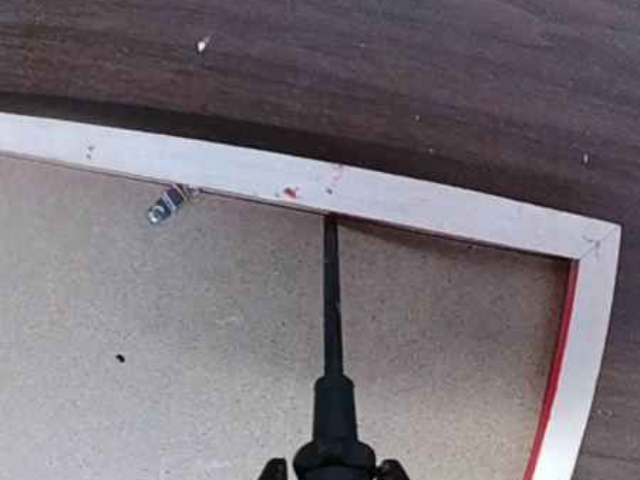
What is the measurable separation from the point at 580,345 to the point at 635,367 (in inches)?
1.39

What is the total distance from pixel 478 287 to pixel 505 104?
7.2 centimetres

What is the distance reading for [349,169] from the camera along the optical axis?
16.2cm

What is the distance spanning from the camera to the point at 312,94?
17.6 cm

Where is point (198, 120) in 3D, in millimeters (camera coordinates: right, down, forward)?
(-47, -46, 177)

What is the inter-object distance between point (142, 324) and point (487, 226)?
12.5 centimetres

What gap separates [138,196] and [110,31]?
8.1 cm

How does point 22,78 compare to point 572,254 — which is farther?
point 22,78

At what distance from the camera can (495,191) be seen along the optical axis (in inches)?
6.68

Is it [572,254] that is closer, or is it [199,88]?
[572,254]

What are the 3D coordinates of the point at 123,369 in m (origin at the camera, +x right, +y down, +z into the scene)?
(-0.071, 0.047, 0.161)

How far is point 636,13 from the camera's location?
173mm

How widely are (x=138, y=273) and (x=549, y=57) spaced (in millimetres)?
181

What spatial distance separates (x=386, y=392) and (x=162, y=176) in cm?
10.7

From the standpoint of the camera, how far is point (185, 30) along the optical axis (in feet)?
0.594

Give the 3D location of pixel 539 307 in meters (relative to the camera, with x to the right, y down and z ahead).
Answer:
(0.079, 0.025, 0.161)

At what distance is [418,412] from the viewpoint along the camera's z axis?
0.156 m

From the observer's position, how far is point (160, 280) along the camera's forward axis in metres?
0.163

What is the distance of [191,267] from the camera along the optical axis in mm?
163

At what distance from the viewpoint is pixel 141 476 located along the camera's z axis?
157 millimetres
